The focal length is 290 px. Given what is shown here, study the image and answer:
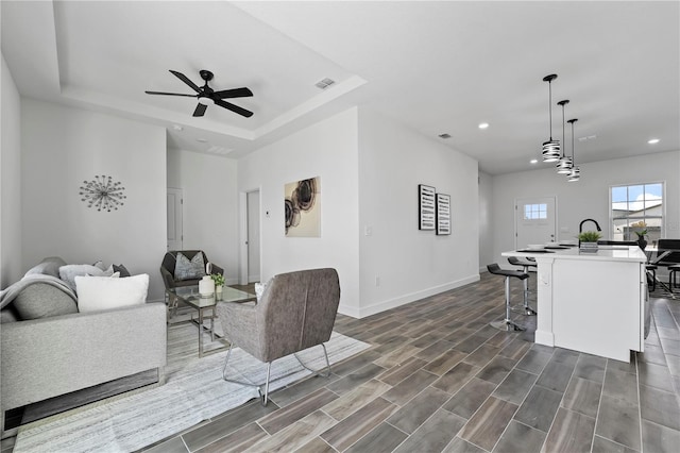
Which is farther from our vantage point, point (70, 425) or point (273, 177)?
point (273, 177)

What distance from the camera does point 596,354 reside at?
106 inches

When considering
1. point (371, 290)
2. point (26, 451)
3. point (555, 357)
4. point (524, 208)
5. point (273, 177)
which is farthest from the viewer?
point (524, 208)

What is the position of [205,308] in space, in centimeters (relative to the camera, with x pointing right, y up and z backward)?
(-129, -79, -280)

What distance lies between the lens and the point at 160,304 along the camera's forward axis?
2.27m

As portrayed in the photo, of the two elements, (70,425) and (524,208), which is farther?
(524,208)

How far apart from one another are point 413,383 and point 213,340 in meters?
2.11

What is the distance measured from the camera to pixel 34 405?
2.00 metres

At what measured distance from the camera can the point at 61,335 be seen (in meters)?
1.86

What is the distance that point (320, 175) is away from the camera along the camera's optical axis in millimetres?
4469

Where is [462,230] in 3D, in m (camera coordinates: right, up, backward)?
(2.63, -0.08, -6.25)

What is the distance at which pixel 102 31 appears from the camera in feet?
8.79

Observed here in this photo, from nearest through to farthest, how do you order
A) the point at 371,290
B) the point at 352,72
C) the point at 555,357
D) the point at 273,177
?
the point at 555,357 → the point at 352,72 → the point at 371,290 → the point at 273,177

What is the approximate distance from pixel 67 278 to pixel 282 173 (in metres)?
3.27

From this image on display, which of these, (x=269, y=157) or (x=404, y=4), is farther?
(x=269, y=157)

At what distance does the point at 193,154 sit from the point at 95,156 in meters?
2.01

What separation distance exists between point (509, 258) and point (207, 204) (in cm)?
567

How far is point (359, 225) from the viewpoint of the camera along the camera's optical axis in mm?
3914

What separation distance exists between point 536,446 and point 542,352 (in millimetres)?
1471

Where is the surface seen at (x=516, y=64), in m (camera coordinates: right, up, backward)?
(1.82, 1.67, -3.01)

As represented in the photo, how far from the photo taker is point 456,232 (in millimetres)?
6043

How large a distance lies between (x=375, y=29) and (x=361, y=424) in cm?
298

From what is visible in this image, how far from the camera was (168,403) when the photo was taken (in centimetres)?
200
